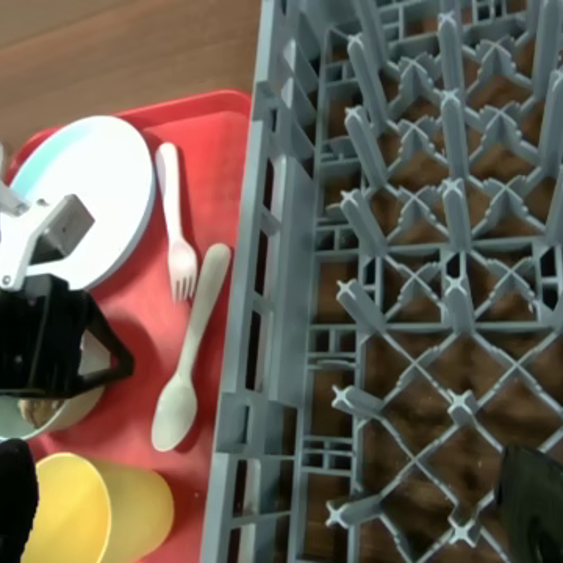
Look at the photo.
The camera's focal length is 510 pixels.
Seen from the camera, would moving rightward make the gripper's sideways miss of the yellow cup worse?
yes
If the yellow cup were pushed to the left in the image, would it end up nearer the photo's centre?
no
